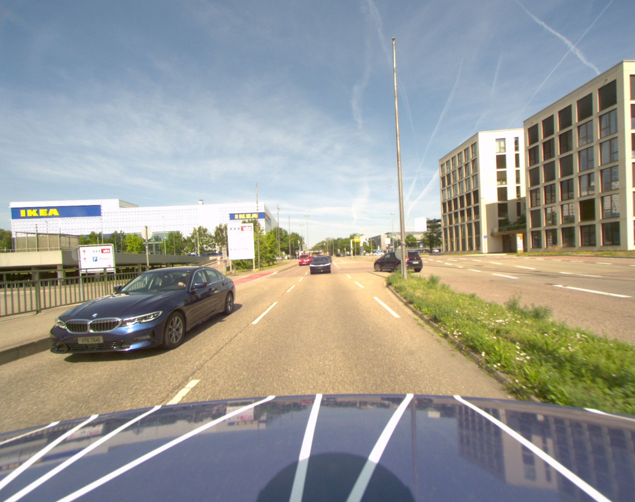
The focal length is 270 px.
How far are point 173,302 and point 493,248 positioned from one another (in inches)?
2654

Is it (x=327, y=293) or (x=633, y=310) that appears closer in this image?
(x=633, y=310)

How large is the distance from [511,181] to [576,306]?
64.2 m

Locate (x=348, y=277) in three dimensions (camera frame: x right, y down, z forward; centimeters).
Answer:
(216, 190, 1896)

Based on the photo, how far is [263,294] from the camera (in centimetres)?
1272

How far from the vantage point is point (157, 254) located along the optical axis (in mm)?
41514

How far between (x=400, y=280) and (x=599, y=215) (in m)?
41.2

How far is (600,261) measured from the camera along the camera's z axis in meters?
20.6

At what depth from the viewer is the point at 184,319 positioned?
5.17m

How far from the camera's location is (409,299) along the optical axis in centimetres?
768

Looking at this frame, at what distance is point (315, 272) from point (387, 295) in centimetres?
1683

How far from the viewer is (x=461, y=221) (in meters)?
66.8

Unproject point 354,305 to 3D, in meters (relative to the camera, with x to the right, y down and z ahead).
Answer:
(1.18, 1.75, 8.51)

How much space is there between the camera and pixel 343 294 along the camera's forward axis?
10954 millimetres

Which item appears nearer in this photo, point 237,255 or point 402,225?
point 402,225

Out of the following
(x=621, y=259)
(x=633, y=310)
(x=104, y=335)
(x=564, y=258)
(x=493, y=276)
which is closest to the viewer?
(x=104, y=335)

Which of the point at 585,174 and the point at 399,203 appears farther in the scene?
the point at 585,174

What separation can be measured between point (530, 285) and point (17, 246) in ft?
135

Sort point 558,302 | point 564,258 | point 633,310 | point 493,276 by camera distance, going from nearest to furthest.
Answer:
point 633,310 < point 558,302 < point 493,276 < point 564,258

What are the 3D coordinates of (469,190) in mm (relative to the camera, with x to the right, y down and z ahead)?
(35509, -13915, 63270)

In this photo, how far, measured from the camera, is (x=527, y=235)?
154 ft

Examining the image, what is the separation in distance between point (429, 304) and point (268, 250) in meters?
48.5

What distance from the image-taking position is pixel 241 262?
136 feet
